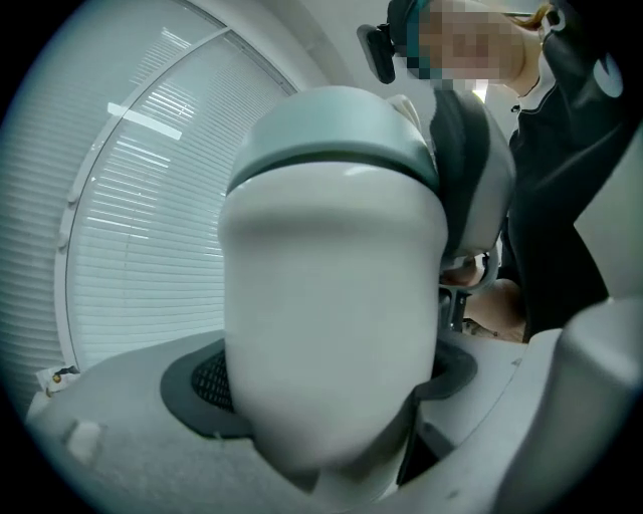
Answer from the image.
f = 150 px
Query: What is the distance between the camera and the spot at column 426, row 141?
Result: 2008 mm, roughly.
